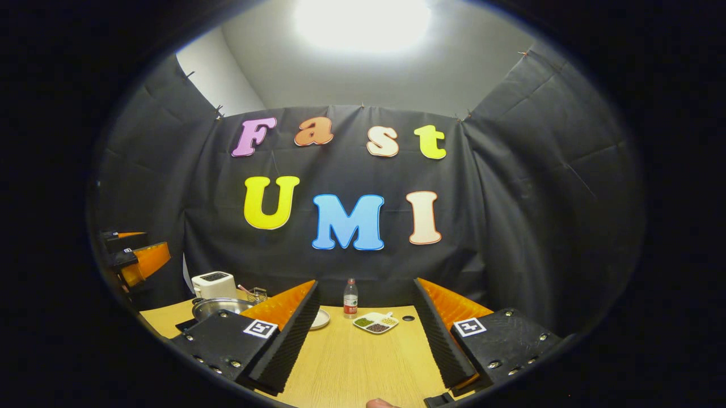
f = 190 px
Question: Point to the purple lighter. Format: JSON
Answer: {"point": null}

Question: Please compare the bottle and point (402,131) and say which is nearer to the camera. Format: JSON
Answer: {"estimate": "bottle"}

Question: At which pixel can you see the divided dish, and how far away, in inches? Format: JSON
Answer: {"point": [376, 322], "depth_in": 23.9}

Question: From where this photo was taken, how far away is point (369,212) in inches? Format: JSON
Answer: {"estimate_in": 35.0}

